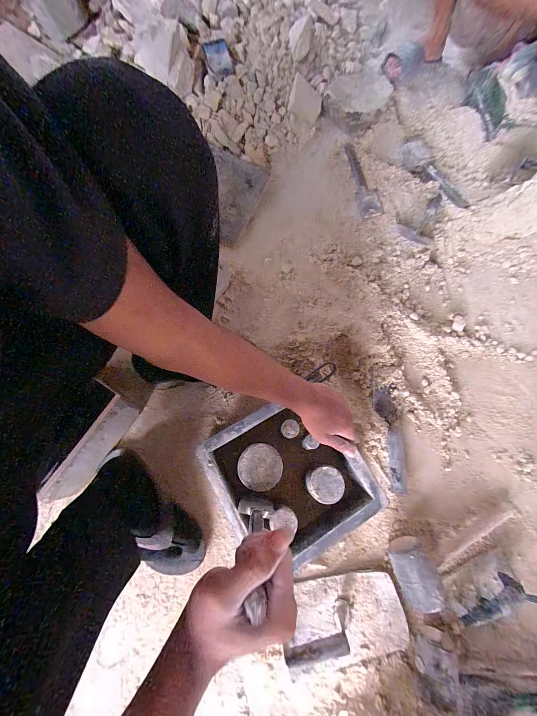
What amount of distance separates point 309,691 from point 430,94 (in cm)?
159.6

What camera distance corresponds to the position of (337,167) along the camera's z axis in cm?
78.1

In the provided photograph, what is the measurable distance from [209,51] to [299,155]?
0.34 m

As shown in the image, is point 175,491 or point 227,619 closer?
point 227,619

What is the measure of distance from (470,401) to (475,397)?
1.6 centimetres

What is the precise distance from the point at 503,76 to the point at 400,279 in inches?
25.54

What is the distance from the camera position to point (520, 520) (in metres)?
0.55

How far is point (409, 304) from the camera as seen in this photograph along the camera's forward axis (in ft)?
2.17

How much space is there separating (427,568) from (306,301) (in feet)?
1.85

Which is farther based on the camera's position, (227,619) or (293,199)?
(293,199)

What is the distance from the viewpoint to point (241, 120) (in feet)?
2.48

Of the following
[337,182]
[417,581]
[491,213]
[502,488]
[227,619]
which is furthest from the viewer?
[337,182]

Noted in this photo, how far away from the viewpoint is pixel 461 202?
27.72 inches

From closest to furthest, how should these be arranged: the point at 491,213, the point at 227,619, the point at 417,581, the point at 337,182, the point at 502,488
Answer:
the point at 227,619 → the point at 417,581 → the point at 502,488 → the point at 491,213 → the point at 337,182

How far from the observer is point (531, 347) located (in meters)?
0.65

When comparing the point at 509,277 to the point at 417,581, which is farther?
the point at 509,277

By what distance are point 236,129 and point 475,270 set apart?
76.7 centimetres

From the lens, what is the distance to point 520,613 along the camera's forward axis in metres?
0.51

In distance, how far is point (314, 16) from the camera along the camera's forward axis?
843mm

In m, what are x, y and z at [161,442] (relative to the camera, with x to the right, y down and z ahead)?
(-0.228, 0.180, 0.567)

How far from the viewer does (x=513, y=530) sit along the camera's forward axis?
54.8 cm

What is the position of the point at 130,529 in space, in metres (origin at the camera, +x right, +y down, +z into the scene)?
(-0.232, 0.290, 0.448)

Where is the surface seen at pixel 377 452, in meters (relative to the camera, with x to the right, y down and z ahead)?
(0.232, 0.201, 0.566)
